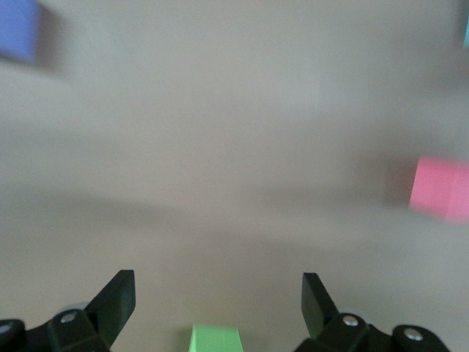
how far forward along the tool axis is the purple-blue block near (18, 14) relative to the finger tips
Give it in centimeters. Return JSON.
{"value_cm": 11}

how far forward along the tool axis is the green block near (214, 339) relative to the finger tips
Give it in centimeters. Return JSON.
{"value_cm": 19}

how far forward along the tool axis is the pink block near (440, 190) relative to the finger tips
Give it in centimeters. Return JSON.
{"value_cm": 18}

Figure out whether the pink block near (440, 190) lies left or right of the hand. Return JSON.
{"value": "right"}

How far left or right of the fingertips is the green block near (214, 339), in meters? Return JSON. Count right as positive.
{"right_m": -0.02}

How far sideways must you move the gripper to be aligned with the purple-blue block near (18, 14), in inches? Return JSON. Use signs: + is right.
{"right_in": -7}

